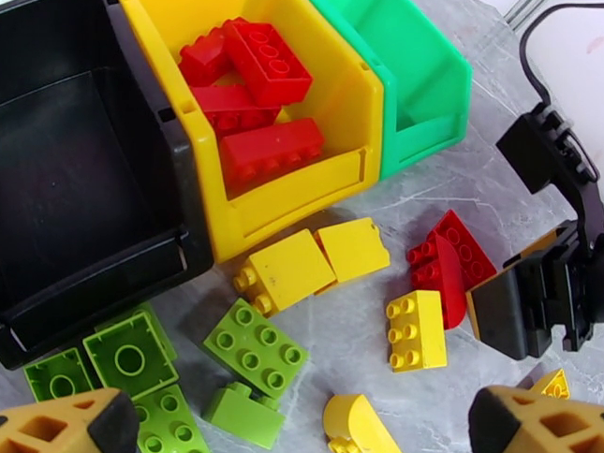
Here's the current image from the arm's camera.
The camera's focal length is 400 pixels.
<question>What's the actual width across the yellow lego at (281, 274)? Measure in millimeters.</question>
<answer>31 millimeters</answer>
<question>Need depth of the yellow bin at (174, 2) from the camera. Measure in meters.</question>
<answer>0.221 meters</answer>
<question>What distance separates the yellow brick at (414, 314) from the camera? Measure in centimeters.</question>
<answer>22.6 centimeters</answer>
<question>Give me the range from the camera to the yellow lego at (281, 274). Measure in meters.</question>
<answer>0.198 meters</answer>
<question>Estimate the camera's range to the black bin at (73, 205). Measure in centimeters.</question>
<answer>19.4 centimeters</answer>
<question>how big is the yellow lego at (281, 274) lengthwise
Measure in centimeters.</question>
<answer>4.7 centimeters</answer>
